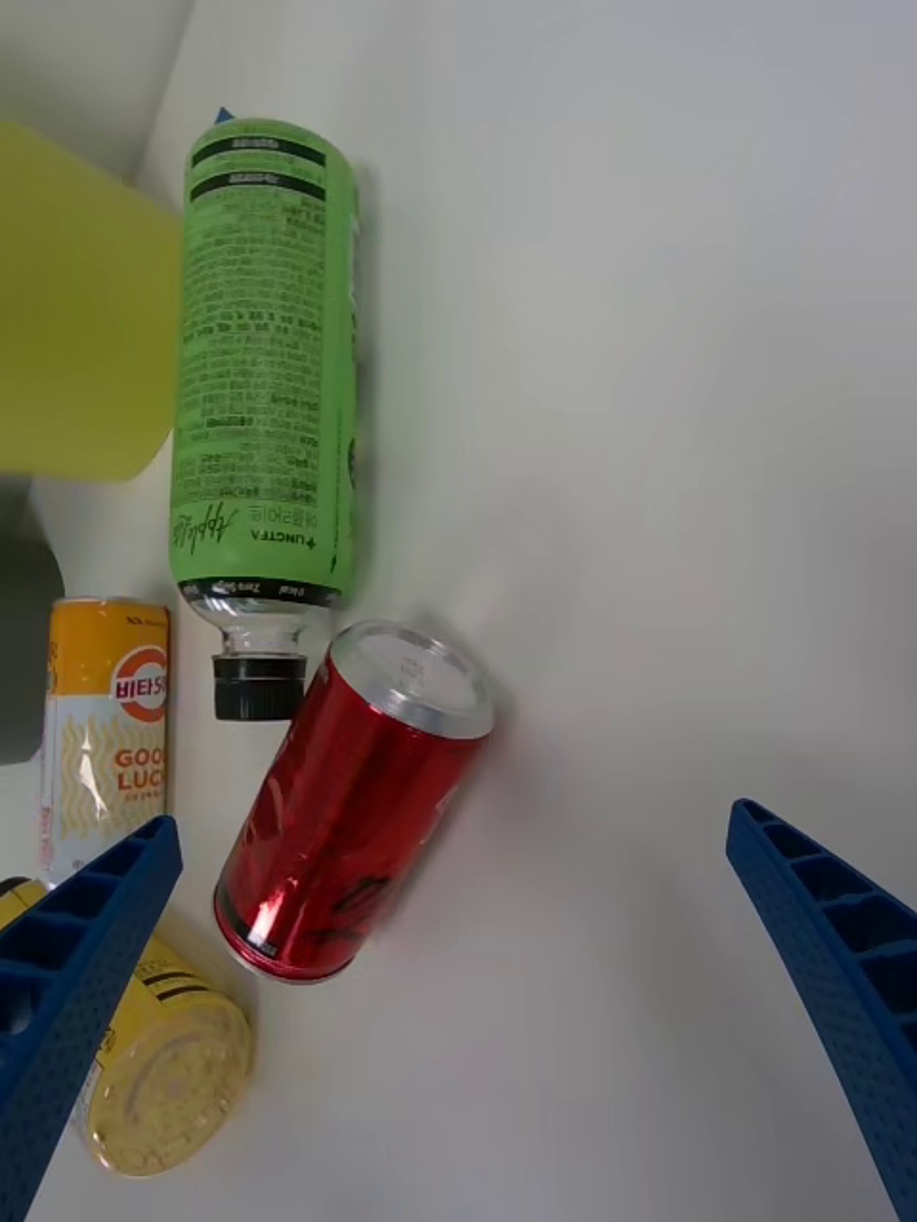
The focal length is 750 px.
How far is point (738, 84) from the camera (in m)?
0.192
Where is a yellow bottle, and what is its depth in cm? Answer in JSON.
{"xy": [163, 1051], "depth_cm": 27.1}
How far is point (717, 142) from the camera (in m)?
0.195
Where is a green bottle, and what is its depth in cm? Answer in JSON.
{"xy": [268, 380], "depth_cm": 24.2}
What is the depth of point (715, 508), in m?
0.188
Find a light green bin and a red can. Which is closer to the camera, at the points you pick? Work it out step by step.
Light green bin: pixel (75, 310), depth ~ 34.0 cm
Red can: pixel (356, 804), depth ~ 19.8 cm
Comparison: 19.8 < 34.0
Answer: red can
